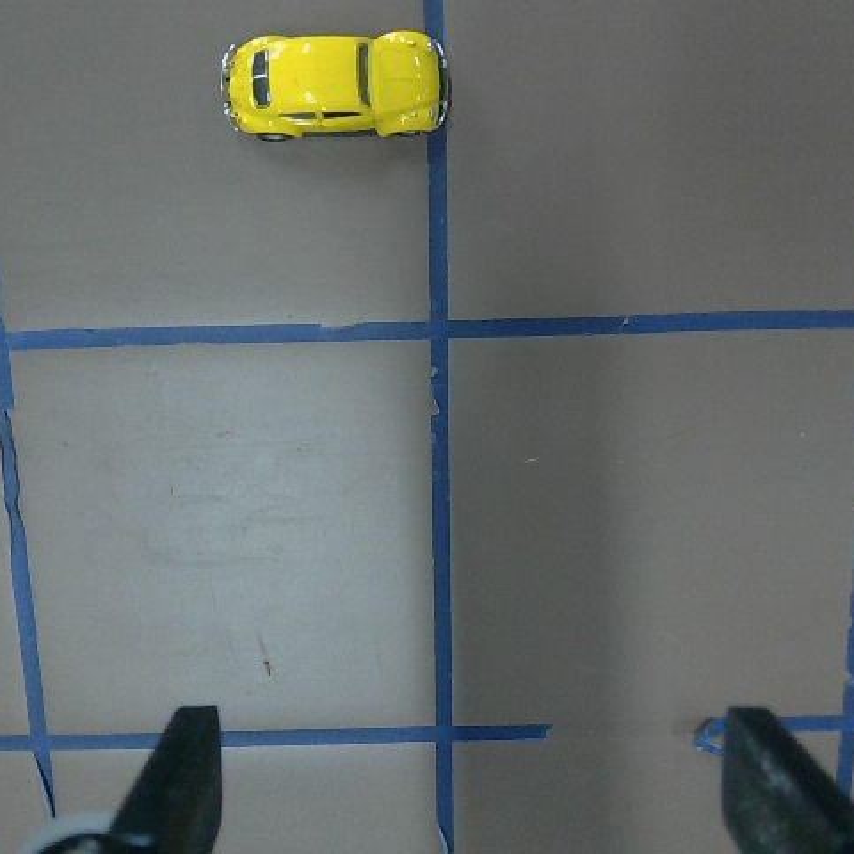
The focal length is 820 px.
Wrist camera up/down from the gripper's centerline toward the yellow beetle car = Up.
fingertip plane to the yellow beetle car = 0.26 meters.
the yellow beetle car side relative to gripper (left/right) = Left.
